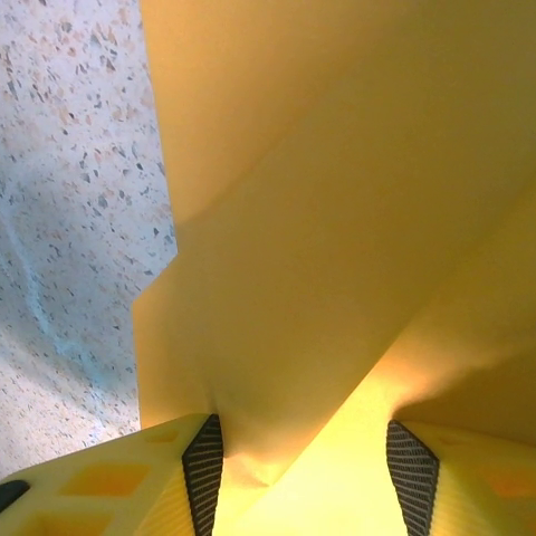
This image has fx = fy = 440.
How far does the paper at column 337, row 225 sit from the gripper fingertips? Approximately 4.7 cm.
